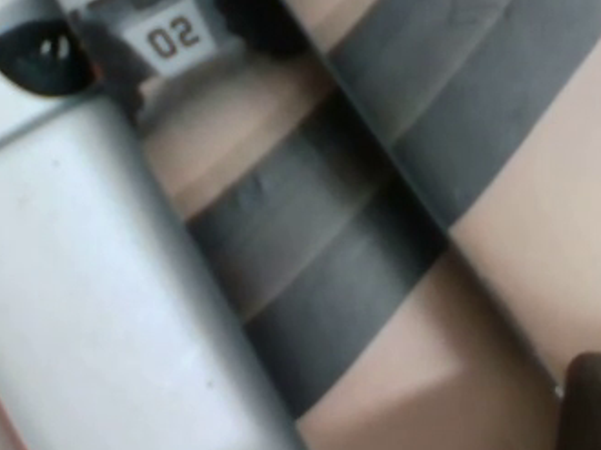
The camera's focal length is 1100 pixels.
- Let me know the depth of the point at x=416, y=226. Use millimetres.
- around 120 millimetres
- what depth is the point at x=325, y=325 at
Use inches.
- around 4.4 inches
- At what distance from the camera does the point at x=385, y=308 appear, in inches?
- around 4.6 inches
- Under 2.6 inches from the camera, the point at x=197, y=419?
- nope
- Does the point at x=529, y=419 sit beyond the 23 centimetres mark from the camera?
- nope
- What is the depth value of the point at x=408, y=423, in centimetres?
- around 11.8 centimetres
